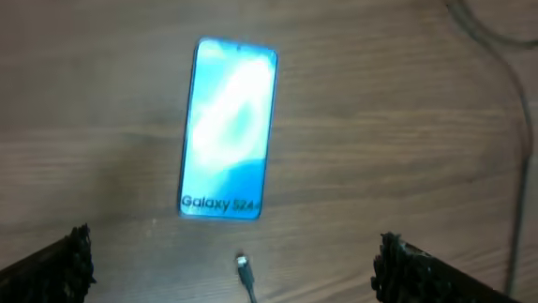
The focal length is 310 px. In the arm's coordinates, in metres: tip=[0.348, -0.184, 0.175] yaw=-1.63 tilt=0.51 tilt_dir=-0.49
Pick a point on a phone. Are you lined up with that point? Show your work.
Phone: pixel (234, 67)
Going straight down, the gripper lands at: (192, 182)
Offset right in the image: about 0.036 m
Offset up in the image: about 0.102 m
Image right, in the arm's axes = (cos(yaw), sin(yaw)) = (cos(-1.63), sin(-1.63)) = (-0.059, -0.998)
Image up, in the arm's axes = (-sin(yaw), cos(yaw)) = (0.998, -0.059)
Move = offset right * image right + offset up * image up = 0.036 * (-0.059, -0.998) + 0.102 * (0.998, -0.059) = (0.100, -0.042) m
New position = tip + move = (0.348, -0.184) + (0.100, -0.042) = (0.448, -0.226) m
Length of the move = sqrt(0.100^2 + (-0.042)^2) = 0.108 m
Lined up (within 0.02 m)? 0.108 >= 0.02, so no
